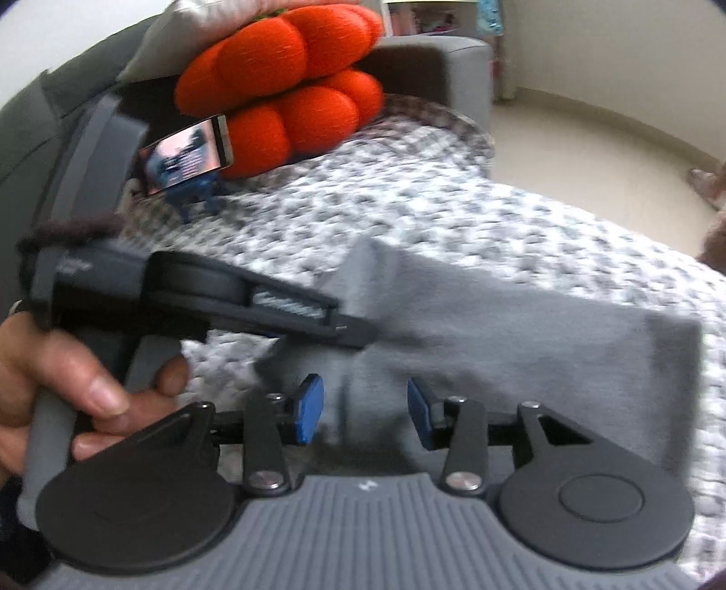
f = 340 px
- Of the surface at 597,145 and the surface at 297,271, which has the smaller depth?
= surface at 297,271
- Of the surface at 552,218 and the surface at 439,511, which has the smaller depth?
= surface at 439,511
- Of the surface at 408,82 and the surface at 507,218, which has the smaller depth?
= surface at 507,218
